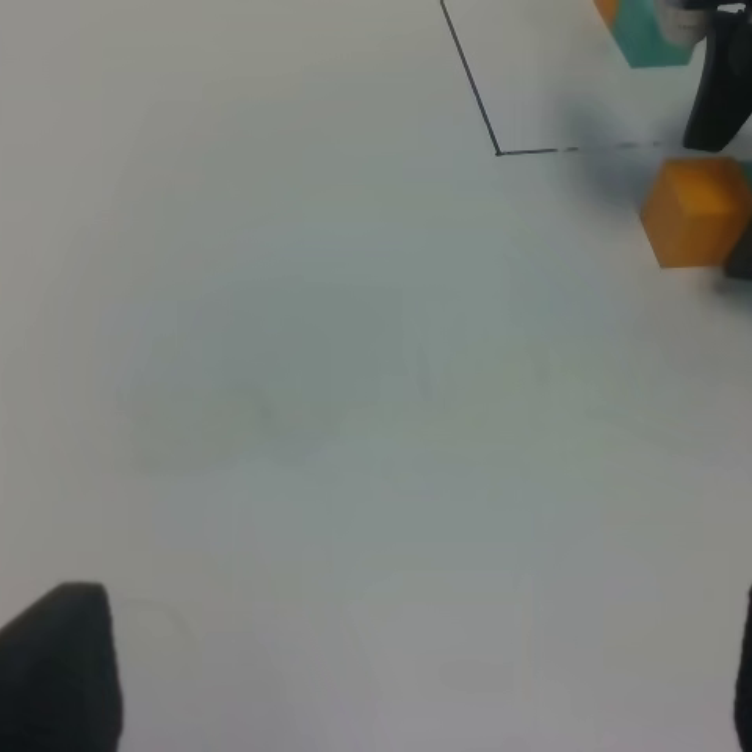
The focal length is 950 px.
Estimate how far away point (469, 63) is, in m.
0.580
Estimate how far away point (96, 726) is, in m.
0.114
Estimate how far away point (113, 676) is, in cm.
12.2
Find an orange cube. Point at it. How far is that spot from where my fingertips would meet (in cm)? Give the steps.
Where the fingertips would meet: pixel (437, 613), depth ~ 12.4 cm
Orange cube: pixel (696, 215), depth ~ 46.7 cm
Ahead = object depth - fingertip depth = 46.7 - 12.4 = 34.3 cm
Right of the fingertips ~ 13.6 cm
Down from the fingertips ~ -11.1 cm
Straight-line distance = sqrt(ahead**2 + right**2 + down**2) = sqrt(34.3**2 + 13.6**2 + (-11.1)**2) = 38.5 cm
